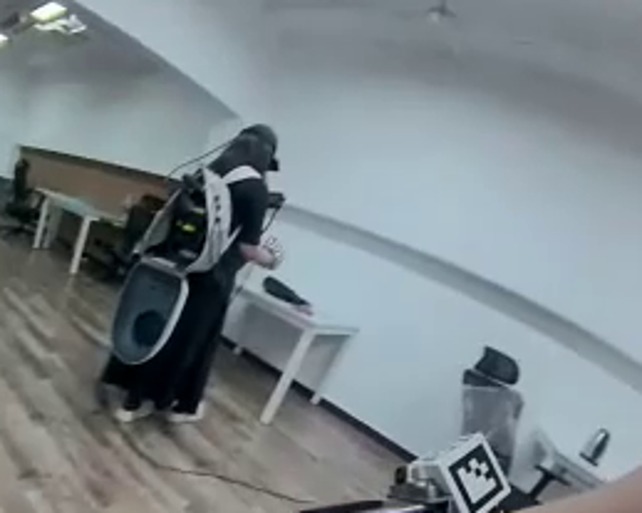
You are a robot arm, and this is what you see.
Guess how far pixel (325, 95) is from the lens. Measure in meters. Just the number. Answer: 3.49
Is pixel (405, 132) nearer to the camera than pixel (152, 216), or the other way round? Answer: pixel (405, 132)
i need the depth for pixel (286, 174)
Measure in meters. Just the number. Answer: 3.49
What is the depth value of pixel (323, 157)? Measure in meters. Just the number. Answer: 3.41
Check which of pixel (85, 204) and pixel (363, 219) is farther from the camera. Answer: pixel (85, 204)
